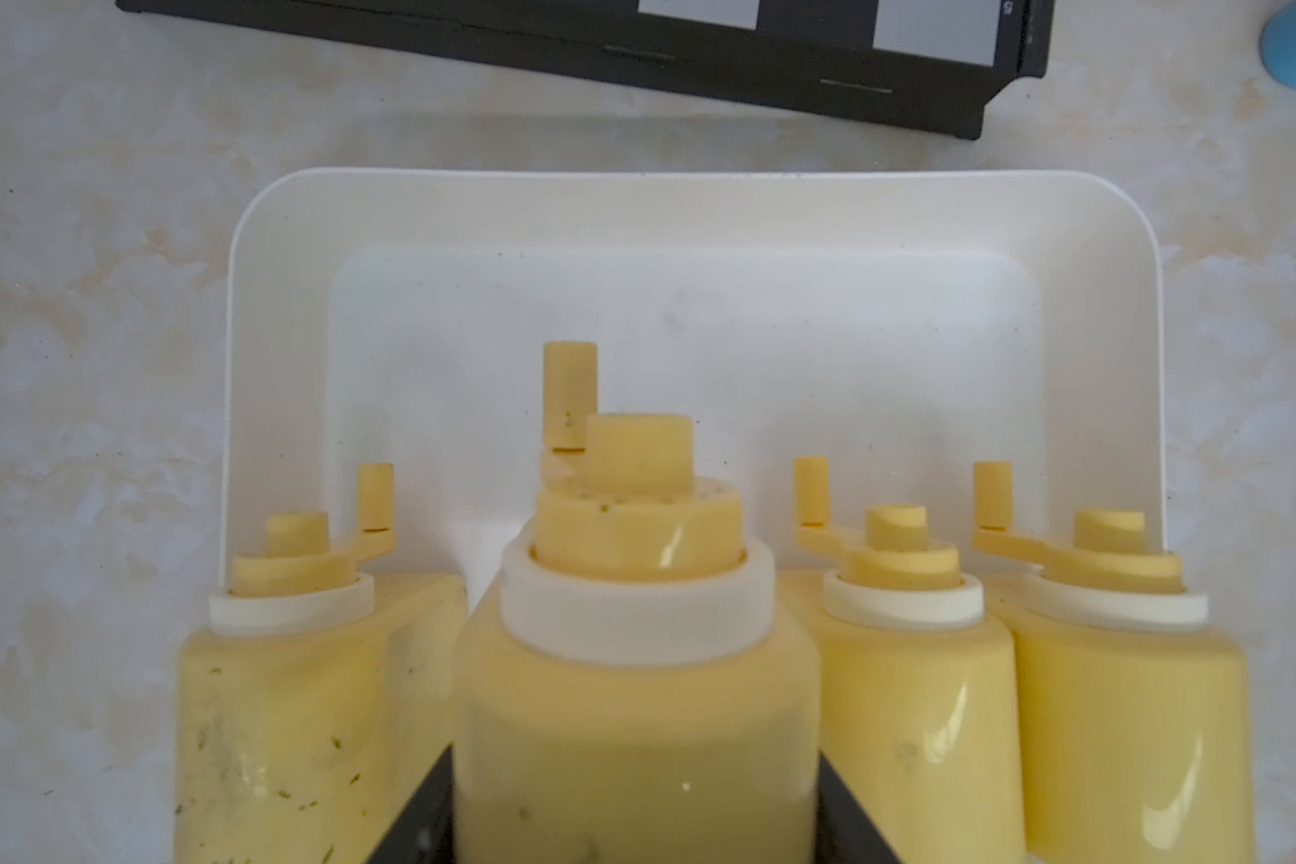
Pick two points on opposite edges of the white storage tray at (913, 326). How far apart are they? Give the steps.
True size: about 26.7 cm
Opposite edges: (226, 384), (1160, 387)
Size in the image = sqrt((1160 - 226)^2 + (387 - 384)^2) = 934 px
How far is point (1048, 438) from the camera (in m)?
0.209
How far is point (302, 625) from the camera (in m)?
0.134
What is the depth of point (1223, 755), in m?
0.124
